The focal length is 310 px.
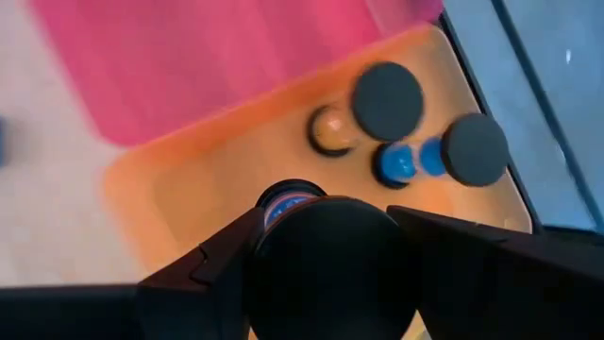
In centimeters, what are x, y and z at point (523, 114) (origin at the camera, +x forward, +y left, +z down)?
(142.0, -104.1, -25.5)

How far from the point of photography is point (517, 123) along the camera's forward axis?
55.40 inches

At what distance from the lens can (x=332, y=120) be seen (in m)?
0.236

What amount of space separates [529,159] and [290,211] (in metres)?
1.709

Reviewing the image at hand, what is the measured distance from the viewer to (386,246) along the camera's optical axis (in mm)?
80

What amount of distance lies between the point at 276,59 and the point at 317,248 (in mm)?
219

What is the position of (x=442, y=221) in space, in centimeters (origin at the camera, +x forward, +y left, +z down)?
(8.3, -3.8, 1.4)

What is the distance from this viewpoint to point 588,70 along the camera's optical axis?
1540 mm

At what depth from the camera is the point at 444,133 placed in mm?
187

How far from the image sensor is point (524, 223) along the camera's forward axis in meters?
0.240

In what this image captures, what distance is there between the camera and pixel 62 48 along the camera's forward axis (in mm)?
222

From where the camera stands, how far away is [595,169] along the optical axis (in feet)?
4.949

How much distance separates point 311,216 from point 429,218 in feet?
0.109

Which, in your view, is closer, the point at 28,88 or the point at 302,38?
the point at 28,88

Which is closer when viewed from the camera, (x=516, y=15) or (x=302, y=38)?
(x=302, y=38)

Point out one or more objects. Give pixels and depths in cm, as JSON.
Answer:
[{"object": "black cylinder", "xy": [325, 274], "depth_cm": 7.8}]

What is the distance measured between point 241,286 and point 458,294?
0.163ft

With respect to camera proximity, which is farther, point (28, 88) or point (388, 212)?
point (28, 88)
